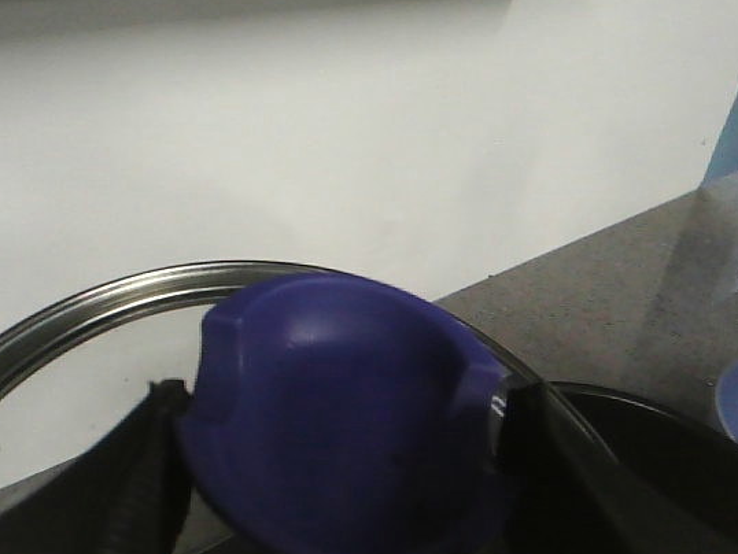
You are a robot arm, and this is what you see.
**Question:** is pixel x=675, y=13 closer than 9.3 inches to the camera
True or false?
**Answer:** false

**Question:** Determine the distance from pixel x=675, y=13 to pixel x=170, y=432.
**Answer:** 24.6 inches

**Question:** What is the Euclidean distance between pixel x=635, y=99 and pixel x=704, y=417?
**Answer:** 11.3 inches

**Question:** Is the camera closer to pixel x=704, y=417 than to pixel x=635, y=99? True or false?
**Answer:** true

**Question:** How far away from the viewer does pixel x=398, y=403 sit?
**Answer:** 4.9 inches

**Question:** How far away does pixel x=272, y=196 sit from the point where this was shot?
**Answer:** 16.2 inches

